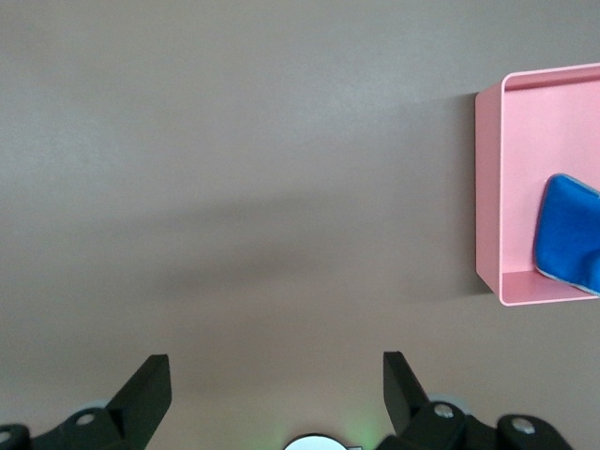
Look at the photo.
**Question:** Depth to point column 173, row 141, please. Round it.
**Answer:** 59 cm

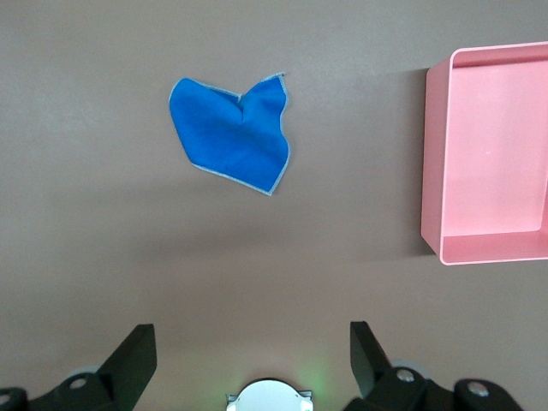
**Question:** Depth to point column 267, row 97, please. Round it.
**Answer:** 55 cm

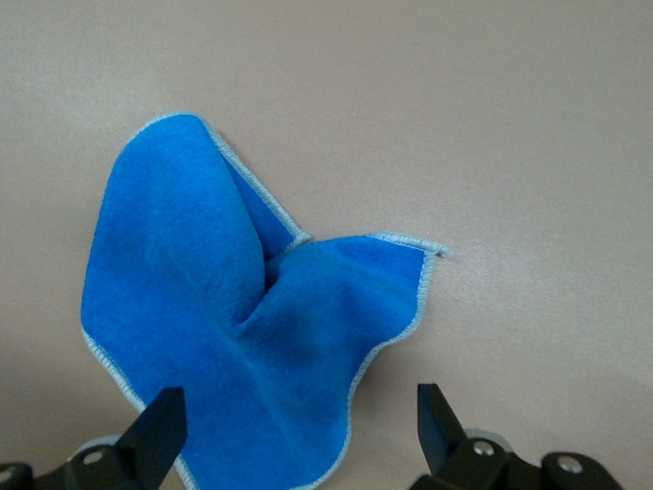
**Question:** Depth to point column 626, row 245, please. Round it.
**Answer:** 22 cm

